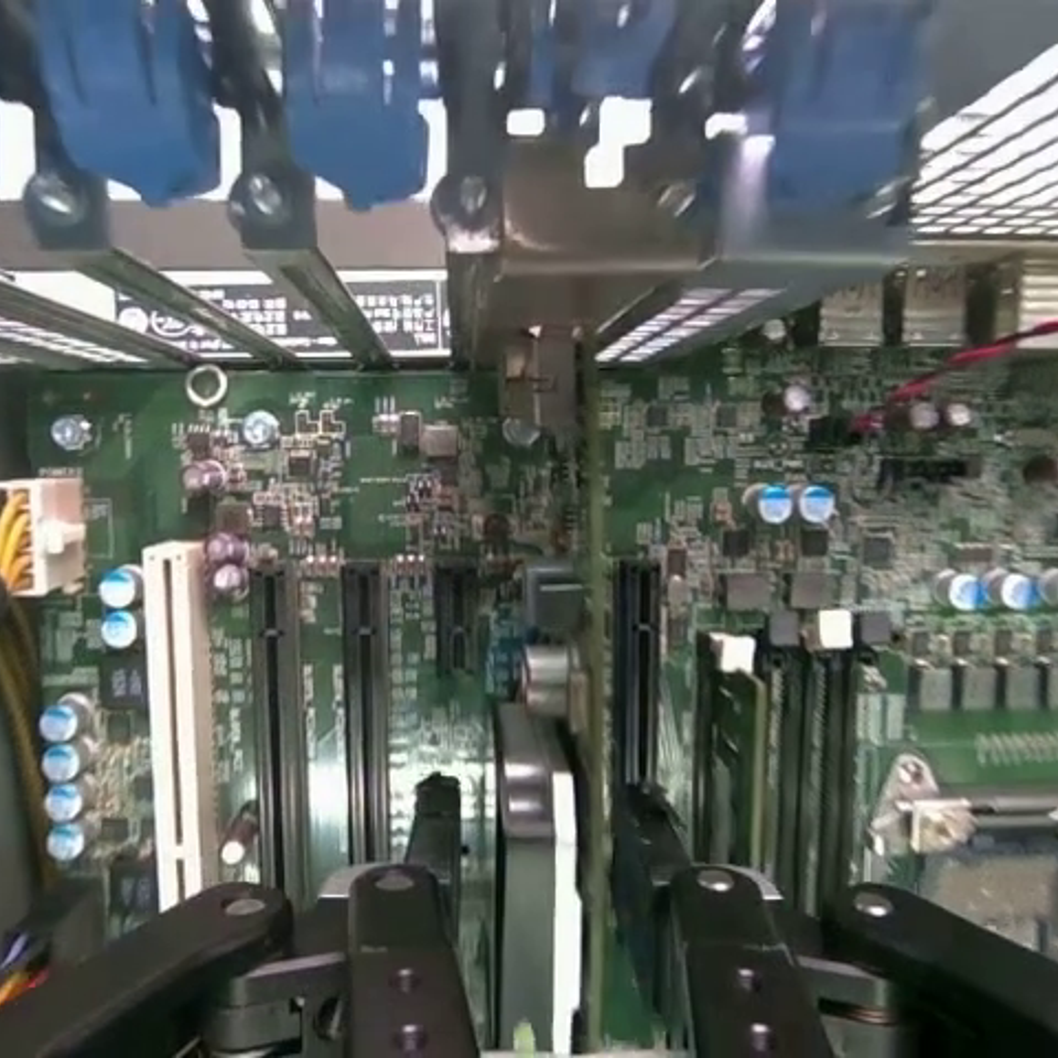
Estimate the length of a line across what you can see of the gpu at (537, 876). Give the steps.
Actual size ≈ 1.1 cm
Opposite edges: (502, 877), (577, 876)
Apparent size = √((577 - 502)² + (877 - 876)²) = 75 px
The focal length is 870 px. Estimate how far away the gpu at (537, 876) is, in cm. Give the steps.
Depth = focal length × actual size / apparent size = 870 × 1.1 / 75 = 12.8 cm
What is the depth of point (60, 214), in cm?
8.4
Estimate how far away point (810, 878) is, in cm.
20.6
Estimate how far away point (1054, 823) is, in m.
0.206
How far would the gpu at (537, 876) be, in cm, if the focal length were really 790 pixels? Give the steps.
Depth = focal length × actual size / apparent size = 790 × 1.1 / 75 = 11.6 cm
